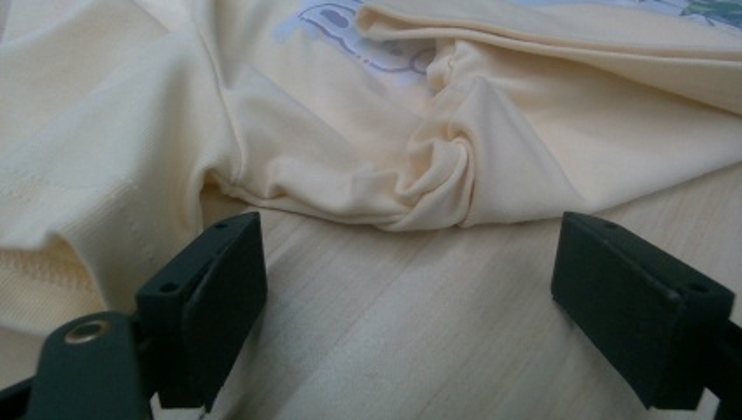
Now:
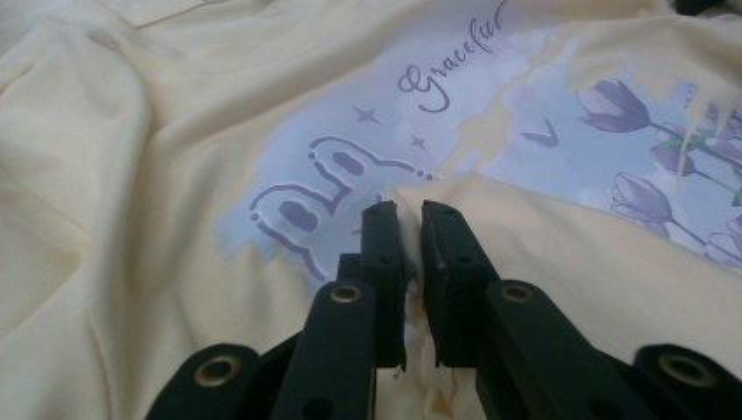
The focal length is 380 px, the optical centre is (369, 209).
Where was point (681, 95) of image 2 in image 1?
out of view
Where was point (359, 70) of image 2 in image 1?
out of view
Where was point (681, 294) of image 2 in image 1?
[622, 30]
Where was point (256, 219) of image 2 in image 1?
[304, 18]
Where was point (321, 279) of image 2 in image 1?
[352, 52]
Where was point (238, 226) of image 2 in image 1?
[290, 24]
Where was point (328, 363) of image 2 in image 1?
on the gripper
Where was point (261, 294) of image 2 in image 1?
[310, 55]
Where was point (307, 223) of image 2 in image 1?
[341, 22]
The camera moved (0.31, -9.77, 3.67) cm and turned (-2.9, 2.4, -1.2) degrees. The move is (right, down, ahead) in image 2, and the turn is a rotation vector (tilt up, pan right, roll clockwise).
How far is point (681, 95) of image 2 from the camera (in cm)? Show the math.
Same point in image 1: out of view, so can't triangulate
Depth by eye ≈ 18.2 cm
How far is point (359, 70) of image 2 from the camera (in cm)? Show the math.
Same point in image 1: out of view, so can't triangulate
Depth by eye ≈ 17.7 cm
